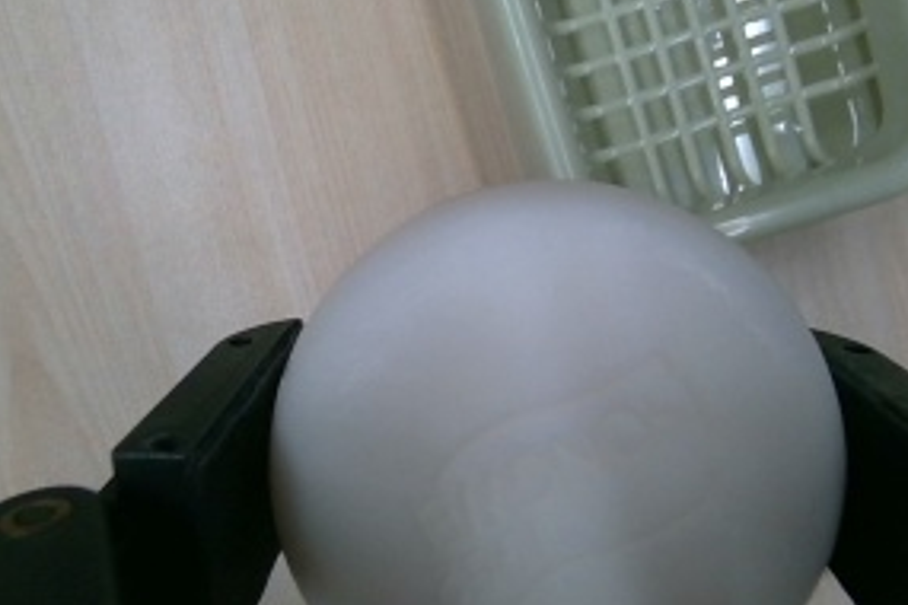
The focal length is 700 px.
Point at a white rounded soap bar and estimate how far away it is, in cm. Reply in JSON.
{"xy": [559, 431], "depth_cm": 6.3}
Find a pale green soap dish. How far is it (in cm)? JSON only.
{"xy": [727, 62], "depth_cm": 15.4}
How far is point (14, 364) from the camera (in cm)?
17.5
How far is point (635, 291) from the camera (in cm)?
6.5
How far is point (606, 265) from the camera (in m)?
0.066
